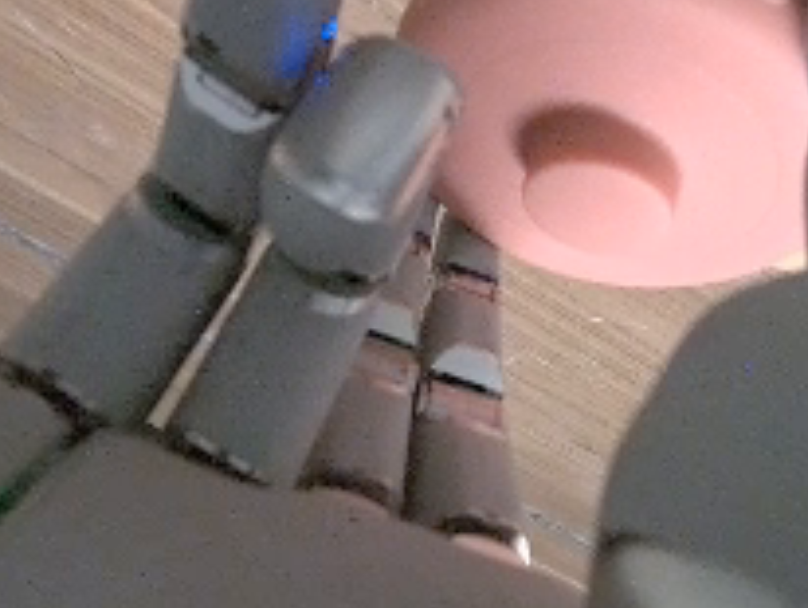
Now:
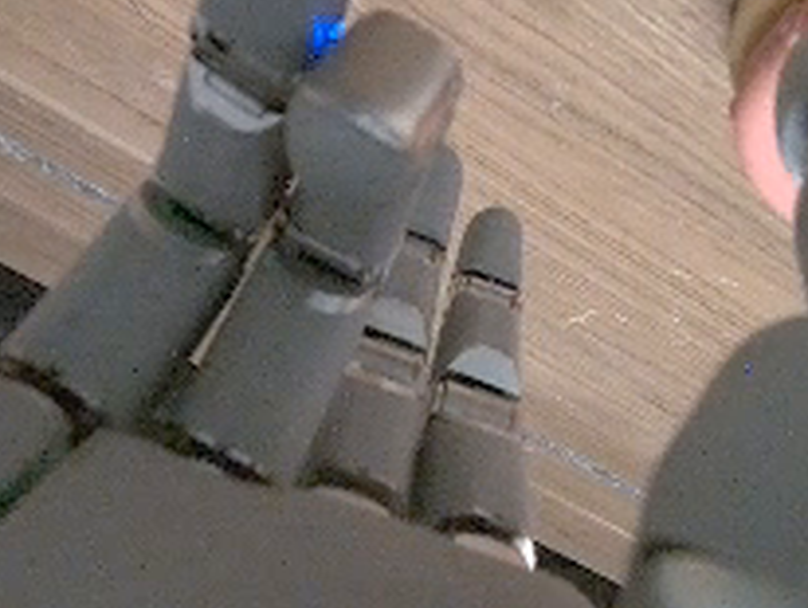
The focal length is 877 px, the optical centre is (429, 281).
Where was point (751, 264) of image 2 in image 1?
[655, 310]
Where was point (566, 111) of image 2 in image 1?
hidden
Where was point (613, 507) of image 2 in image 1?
[553, 552]
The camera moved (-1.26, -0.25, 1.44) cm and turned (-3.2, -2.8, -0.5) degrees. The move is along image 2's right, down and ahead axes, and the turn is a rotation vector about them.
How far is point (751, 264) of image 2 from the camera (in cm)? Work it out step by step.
In image 1: (655, 310)
Lens distortion: small
Corrected for the turn = (655, 310) rotated by (3.2, 2.8, 0.5) degrees = (701, 263)
Shift in x = 701 - 751 = -50 px
Pixels from centre = 701 - 429 = 272 px
Depth = (focal length * move right - pixels from centre * move ahead) / shift = (877 * (-1.26) - 272 * 1.44) / (-50) = (-1105.02 - 391.68) / (-50) = -1496.7 / (-50) = 29.9 cm
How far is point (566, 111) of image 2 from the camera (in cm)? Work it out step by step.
In image 1: hidden, so can't triangulate
Estimated depth: about 27.0 cm
